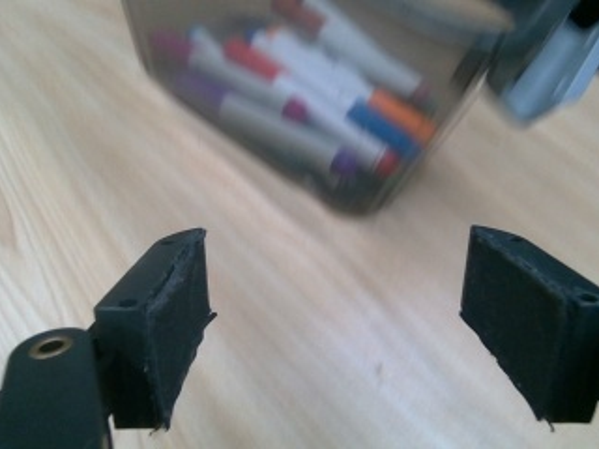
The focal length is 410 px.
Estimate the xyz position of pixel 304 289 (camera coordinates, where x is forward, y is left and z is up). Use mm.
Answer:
(209, -2, -33)

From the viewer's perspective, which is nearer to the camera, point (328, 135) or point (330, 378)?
point (330, 378)

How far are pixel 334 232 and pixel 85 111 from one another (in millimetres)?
169

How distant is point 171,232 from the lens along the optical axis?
21.4 cm

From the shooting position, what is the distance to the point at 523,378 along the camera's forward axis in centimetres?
7.9

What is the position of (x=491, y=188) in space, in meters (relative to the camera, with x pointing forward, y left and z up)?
(0.272, -0.129, 0.025)

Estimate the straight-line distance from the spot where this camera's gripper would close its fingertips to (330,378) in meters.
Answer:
0.099

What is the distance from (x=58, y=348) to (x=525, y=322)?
8.3 centimetres

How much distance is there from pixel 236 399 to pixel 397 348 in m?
0.081

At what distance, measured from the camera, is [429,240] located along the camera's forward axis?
23.9cm

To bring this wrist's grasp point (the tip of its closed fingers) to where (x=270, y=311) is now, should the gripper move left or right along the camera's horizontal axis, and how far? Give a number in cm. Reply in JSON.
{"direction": "left", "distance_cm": 2.4}

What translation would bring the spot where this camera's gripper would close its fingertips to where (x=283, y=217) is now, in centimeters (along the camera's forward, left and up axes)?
(11.8, 1.9, 1.0)

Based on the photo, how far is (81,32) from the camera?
0.288 m

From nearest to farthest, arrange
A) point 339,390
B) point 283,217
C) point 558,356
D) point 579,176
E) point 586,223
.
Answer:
point 558,356
point 339,390
point 283,217
point 586,223
point 579,176

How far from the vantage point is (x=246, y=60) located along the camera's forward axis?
0.245m

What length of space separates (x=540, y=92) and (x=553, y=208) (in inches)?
5.92

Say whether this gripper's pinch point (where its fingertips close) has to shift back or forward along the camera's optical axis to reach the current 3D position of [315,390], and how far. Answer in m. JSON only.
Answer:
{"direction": "forward", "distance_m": 0.071}

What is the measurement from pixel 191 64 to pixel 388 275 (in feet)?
0.574

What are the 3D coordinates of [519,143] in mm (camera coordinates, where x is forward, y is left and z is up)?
(305, -166, 62)

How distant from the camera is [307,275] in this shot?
0.213m

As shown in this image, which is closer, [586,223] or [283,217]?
[283,217]

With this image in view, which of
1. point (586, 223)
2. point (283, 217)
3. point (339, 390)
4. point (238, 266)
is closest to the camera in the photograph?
point (339, 390)

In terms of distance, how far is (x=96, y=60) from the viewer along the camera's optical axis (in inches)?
10.83

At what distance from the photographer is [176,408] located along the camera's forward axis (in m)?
0.170

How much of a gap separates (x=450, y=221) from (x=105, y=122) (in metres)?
0.219

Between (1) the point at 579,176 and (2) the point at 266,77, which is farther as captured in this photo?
(1) the point at 579,176

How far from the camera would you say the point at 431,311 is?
8.43 inches
